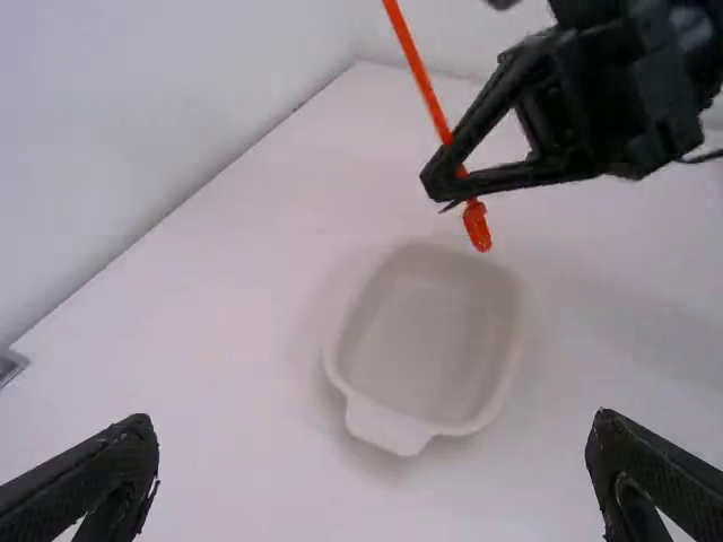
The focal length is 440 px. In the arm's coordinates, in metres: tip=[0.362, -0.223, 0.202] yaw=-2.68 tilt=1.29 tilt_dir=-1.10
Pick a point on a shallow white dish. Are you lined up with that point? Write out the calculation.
Shallow white dish: pixel (340, 361)
Spot straight below the gripper: below the picture
Error right in the picture: about -0.028 m
Error up in the picture: about 0.175 m
Picture right, in the arm's axes = (cos(yaw), sin(yaw)) = (cos(-2.68), sin(-2.68)) = (-0.895, -0.445)
Picture up, in the arm's axes = (-sin(yaw), cos(yaw)) = (0.445, -0.895)
Move = error right * picture right + error up * picture up = -0.028 * (-0.895, -0.445) + 0.175 * (0.445, -0.895) = (0.103, -0.144) m
Goal = tip + move = (0.362, -0.223) + (0.103, -0.144) = (0.465, -0.367) m
Length of the move = sqrt(0.103^2 + (-0.144)^2) = 0.177 m
Lined up (within 0.02 m)? 0.177 >= 0.02, so no
